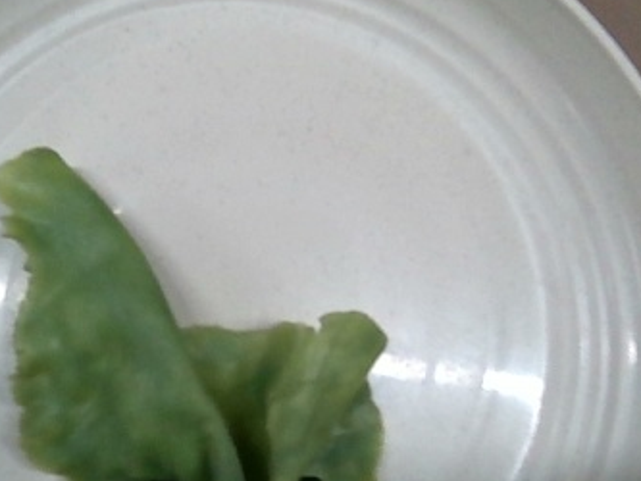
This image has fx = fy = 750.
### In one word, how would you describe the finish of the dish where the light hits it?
Shiny

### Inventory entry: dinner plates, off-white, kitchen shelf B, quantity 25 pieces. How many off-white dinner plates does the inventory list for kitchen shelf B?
The inventory lists 25 pieces.

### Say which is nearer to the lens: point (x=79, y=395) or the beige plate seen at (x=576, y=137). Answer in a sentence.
The nearer one is point (x=79, y=395).

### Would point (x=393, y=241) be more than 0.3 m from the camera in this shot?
no

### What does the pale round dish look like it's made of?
It looks like glossy plastic or glazed ceramic.

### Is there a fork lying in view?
No, there isn't.

